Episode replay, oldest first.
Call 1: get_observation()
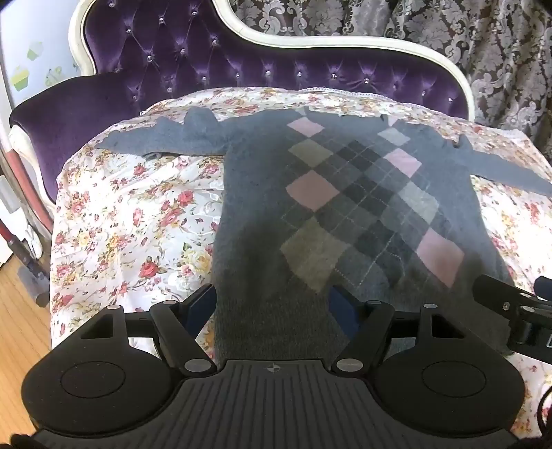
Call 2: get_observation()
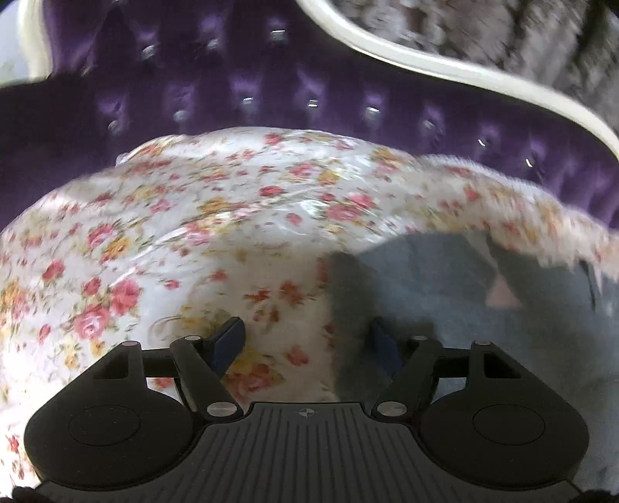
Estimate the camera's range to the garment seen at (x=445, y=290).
17.3 centimetres

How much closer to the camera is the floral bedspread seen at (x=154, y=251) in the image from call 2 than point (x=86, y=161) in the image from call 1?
20.5 centimetres

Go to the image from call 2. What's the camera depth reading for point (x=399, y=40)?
34.3 centimetres

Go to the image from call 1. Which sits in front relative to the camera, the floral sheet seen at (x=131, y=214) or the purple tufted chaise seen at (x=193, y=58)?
The floral sheet

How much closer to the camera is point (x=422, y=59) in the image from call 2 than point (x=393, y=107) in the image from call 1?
20.4 centimetres

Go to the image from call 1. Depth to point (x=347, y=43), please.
56.4 centimetres

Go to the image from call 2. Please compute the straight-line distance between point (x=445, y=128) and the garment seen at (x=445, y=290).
31.8 centimetres

